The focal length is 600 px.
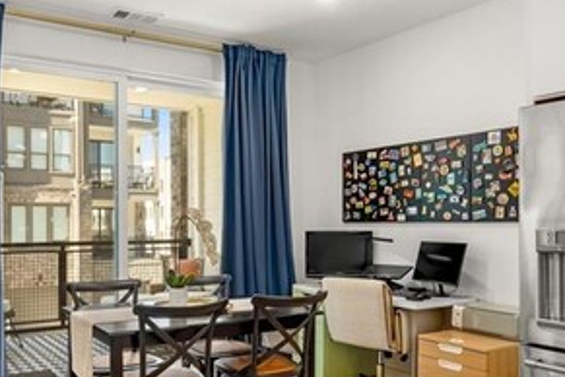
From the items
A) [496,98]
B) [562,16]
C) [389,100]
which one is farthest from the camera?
[389,100]

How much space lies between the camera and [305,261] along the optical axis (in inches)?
202

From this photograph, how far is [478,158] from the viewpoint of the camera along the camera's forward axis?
4222 millimetres

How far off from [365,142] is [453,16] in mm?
1151

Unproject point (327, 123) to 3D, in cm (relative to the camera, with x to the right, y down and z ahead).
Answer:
(37, -57, 549)

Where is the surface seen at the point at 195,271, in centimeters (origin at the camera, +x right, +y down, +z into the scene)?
(-48, 45, 315)

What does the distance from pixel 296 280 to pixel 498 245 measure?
1.83 meters

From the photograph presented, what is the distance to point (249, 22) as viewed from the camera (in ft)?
15.0

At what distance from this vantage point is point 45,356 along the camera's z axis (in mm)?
4368

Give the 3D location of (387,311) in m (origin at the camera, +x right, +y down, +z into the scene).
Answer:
(0.63, 0.77, 3.76)

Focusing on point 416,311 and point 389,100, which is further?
point 389,100

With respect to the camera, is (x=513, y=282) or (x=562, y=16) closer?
(x=562, y=16)

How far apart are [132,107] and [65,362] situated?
80.8 inches

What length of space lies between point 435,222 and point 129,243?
2292 mm

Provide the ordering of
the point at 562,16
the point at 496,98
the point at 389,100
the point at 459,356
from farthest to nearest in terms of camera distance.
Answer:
1. the point at 389,100
2. the point at 496,98
3. the point at 459,356
4. the point at 562,16

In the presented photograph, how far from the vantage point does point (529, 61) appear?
2993 mm

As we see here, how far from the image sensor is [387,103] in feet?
16.2

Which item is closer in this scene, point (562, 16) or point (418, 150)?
point (562, 16)

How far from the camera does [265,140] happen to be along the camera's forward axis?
5105 millimetres

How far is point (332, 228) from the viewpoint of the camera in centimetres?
536

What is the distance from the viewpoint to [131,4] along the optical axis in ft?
13.2

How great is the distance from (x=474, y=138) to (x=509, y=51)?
1.92 feet

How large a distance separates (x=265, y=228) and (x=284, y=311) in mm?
1925
